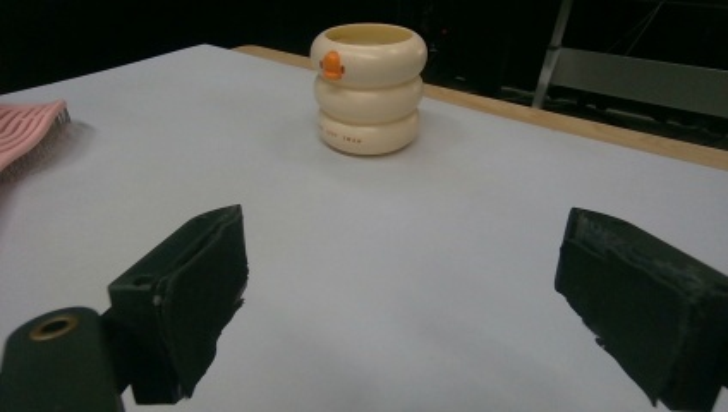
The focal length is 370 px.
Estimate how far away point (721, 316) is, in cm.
5.7
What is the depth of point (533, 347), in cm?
19.5
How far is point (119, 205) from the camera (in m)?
0.293
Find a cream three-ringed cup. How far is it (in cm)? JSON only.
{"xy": [370, 88], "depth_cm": 30.8}
